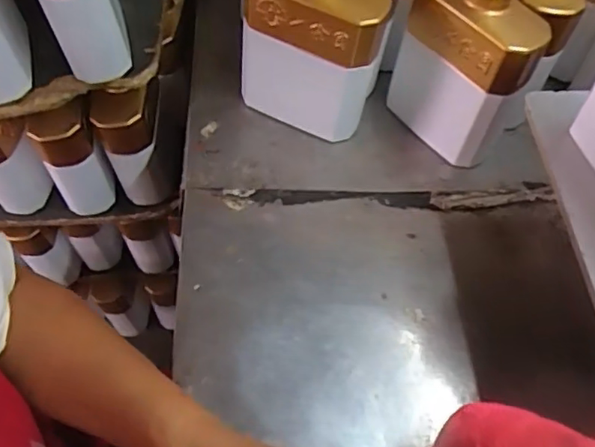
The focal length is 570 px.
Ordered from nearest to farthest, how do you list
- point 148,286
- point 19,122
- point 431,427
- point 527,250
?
point 431,427 < point 527,250 < point 19,122 < point 148,286

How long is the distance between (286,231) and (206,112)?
14.6 centimetres

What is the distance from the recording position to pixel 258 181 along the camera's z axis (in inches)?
19.46

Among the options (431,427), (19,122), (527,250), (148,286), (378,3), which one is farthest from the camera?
(148,286)

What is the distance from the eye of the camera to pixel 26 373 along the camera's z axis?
348mm

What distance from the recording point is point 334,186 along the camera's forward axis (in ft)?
1.643

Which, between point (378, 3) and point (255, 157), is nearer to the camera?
point (378, 3)

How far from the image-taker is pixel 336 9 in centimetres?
42.3

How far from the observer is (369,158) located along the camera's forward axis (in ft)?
1.699

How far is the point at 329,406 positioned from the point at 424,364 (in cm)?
7.6

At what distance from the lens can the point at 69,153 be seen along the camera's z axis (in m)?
0.601

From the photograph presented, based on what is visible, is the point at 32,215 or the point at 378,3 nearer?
the point at 378,3

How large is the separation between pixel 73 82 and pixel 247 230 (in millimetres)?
221

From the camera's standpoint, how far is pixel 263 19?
0.463m

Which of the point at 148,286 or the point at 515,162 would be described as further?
the point at 148,286

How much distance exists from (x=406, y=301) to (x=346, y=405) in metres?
0.095

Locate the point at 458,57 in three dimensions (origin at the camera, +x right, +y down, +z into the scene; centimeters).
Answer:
(12.6, -13.0, 44.9)

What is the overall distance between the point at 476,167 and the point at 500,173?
0.071 feet

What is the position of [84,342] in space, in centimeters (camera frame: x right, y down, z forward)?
(-13.0, 7.3, 35.1)

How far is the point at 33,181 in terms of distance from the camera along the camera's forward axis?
2.105 feet

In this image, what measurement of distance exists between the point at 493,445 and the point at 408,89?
0.313 m

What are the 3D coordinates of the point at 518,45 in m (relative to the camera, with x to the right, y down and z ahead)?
(0.157, -0.127, 0.409)

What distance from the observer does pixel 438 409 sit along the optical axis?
397 mm
